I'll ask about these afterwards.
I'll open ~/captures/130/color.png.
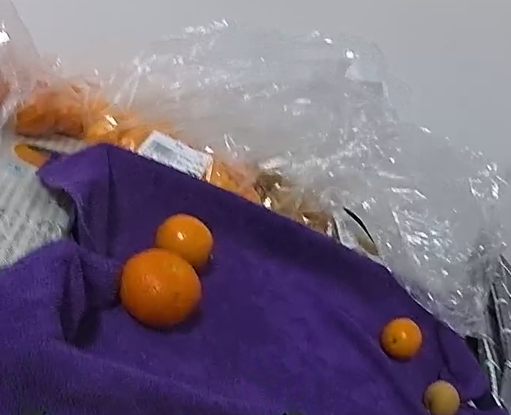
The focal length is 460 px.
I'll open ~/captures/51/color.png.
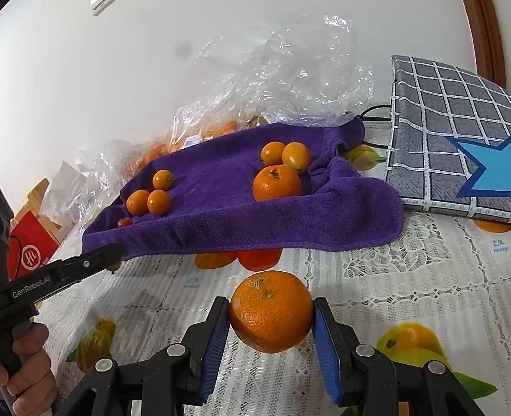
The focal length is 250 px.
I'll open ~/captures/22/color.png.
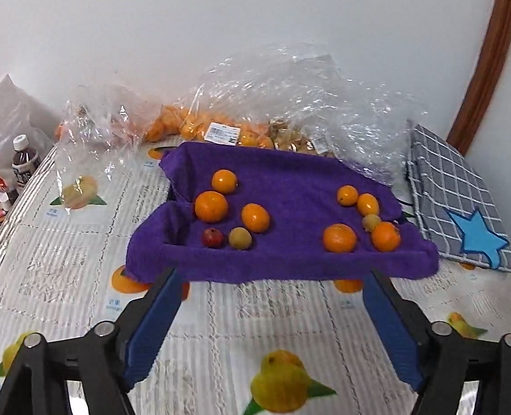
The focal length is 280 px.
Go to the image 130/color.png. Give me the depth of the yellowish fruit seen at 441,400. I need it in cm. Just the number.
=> 28.6
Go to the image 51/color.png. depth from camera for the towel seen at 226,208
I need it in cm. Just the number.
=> 19.6
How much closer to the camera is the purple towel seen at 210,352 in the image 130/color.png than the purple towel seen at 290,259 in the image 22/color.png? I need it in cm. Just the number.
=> 5.7
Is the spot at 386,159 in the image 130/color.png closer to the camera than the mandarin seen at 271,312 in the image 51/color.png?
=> No.
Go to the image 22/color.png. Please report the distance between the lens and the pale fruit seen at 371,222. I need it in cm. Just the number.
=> 36.3
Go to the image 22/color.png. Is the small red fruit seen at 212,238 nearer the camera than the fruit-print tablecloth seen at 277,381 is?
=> No.
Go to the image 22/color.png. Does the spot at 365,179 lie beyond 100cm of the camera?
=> No.
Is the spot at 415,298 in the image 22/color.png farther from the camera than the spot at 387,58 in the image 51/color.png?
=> No.
